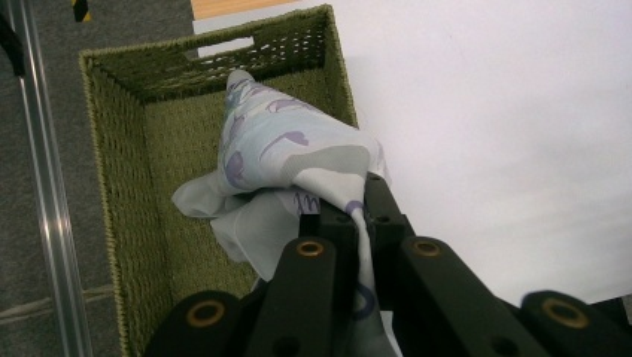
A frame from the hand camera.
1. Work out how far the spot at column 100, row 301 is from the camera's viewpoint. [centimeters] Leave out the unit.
103.5
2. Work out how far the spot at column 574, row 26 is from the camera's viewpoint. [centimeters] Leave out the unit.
46.4
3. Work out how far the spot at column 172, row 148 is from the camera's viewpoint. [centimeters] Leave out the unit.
42.0
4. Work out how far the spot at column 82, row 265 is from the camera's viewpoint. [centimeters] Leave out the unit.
104.5
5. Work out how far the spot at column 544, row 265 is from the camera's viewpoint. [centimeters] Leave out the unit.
42.9
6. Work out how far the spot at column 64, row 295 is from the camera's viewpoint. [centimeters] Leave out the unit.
102.9
